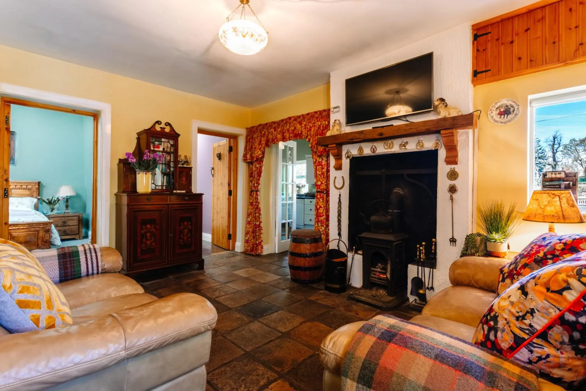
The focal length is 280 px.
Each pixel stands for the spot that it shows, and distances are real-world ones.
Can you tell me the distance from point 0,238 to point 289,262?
97.7 inches

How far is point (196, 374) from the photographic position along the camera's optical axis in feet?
3.68

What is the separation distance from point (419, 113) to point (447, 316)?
193 centimetres

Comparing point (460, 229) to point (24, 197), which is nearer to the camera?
point (460, 229)

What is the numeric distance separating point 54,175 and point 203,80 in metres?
3.96

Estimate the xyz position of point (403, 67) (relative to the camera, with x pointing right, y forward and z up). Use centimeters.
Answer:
(110, 278, 127)

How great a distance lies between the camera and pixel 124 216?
3318 mm

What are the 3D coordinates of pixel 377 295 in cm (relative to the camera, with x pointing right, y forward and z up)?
(84, 276, -99)

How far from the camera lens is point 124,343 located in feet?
2.87

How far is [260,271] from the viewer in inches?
149

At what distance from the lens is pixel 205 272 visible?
3766 mm

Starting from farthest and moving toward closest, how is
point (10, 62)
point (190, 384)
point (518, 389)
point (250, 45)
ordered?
point (10, 62), point (250, 45), point (190, 384), point (518, 389)

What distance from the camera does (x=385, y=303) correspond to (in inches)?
101

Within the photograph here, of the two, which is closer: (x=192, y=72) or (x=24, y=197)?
(x=192, y=72)

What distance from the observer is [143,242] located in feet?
11.2

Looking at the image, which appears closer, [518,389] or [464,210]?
[518,389]

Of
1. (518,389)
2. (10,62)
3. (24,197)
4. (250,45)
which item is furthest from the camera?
(24,197)

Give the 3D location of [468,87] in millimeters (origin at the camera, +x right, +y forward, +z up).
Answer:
(1545, 2455, 946)

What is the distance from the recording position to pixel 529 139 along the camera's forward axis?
7.51 ft

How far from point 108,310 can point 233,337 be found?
93 cm

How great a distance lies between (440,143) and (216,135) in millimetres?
3536

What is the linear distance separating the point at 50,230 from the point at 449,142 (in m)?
5.29

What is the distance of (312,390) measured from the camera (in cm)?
152
